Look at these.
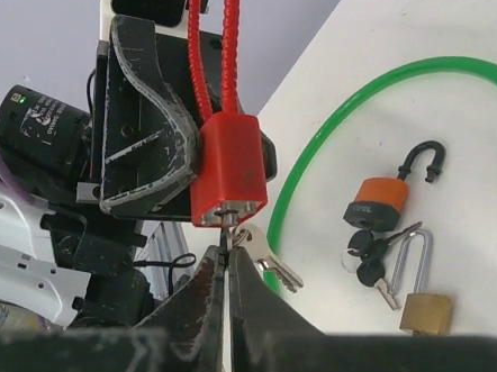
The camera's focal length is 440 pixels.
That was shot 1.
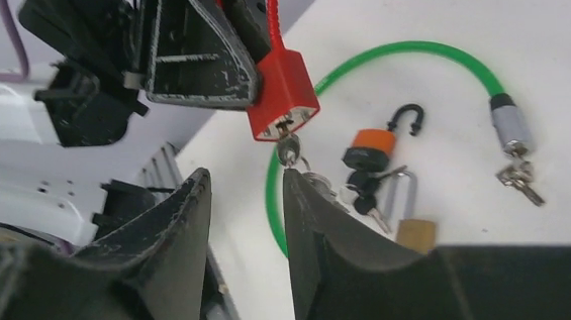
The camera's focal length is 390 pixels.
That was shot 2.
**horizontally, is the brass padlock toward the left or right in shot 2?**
right

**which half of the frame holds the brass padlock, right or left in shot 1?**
right

